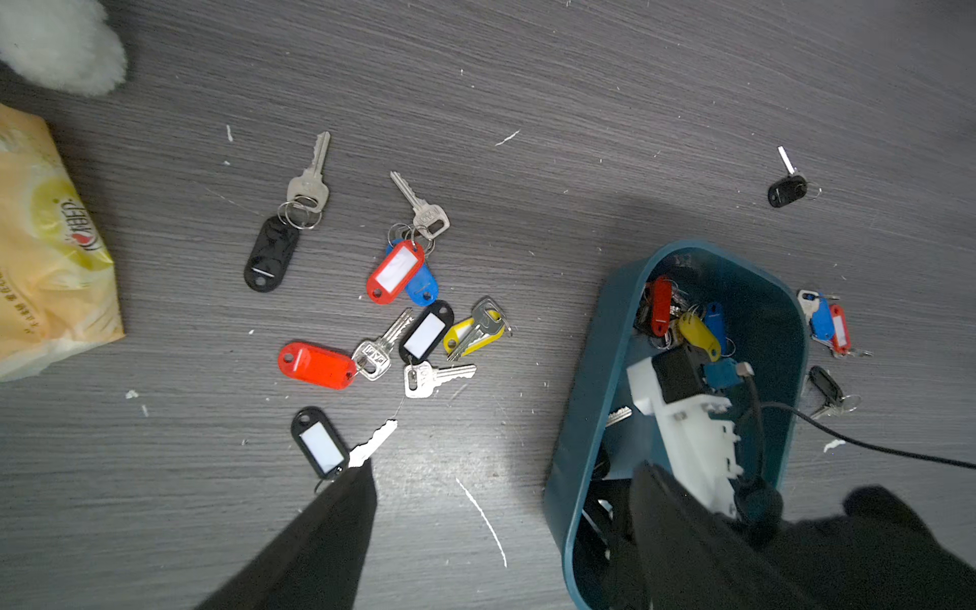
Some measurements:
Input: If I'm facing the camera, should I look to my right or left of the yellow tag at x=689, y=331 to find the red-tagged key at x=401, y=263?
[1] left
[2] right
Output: [2] right
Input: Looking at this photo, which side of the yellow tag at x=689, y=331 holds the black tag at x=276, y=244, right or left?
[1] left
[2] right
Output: [1] left
